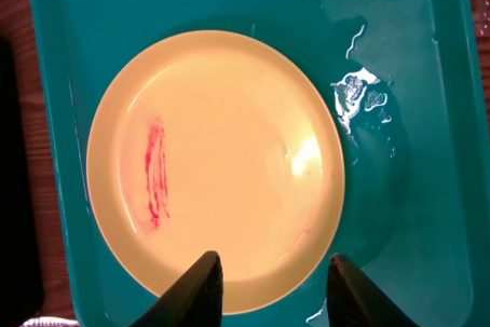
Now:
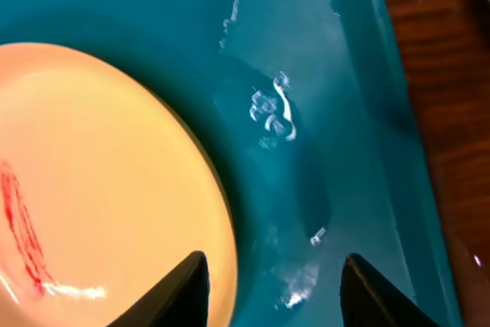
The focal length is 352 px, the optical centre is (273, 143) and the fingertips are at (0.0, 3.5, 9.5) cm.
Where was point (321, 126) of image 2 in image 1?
[413, 118]
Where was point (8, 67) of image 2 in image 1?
[190, 46]
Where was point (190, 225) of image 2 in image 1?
[287, 194]
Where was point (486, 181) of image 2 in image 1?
out of view
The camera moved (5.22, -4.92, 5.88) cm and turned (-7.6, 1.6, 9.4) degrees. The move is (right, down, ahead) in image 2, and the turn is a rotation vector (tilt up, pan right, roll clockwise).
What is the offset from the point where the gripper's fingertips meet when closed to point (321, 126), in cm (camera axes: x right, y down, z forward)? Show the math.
Same point in image 1: (413, 118)
Lens distortion: small
With the camera's turn undone = (413, 118) rotated by (7.6, -1.6, -9.4) degrees = (395, 49)
Shift in y = 49 - 126 = -77 px
Pixels from centre = 49 - 143 = -94 px
Depth = (focal length × move down - pixels from centre × move ahead) / shift = (352 × (-4.92) - (-94) × 5.88) / (-77) = (-1731.84 - (-552.72)) / (-77) = -1179.12 / (-77) = 15.3 cm
Right of the camera = (x - centre x) × depth / focal length = (321 - 273) × 15.3 / 352 = 2.1 cm
Down from the camera = (y - centre y) × depth / focal length = (126 - 143) × 15.3 / 352 = -0.7 cm
From the fingertips = (right, down, depth) - fingertips = (2.1, -0.7, 15.3) - (0.0, 3.5, 9.5) = (2.1, -4.2, 5.8) cm
Would closing now pinch that exact spot? no
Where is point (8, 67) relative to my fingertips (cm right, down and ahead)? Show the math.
Same point in image 1: (190, 46)
Lens distortion: small
With the camera's turn undone = (190, 46) rotated by (7.6, -1.6, -9.4) degrees = (156, 10)
Shift in x = 156 - 8 = 148 px
Pixels from centre = 156 - 273 = -117 px
Depth = (focal length × move right - pixels from centre × move ahead) / shift = (352 × 5.22 - (-117) × 5.88) / 148 = (1837.44 - (-687.96)) / 148 = 2525.4 / 148 = 17.1 cm
Right of the camera ≈ -13.1 cm
Down from the camera ≈ -3.7 cm
From the fingertips = (right, down, depth) - fingertips = (-13.1, -3.7, 17.1) - (0.0, 3.5, 9.5) = (-13.1, -7.2, 7.6) cm
Would closing now pinch that exact spot? no
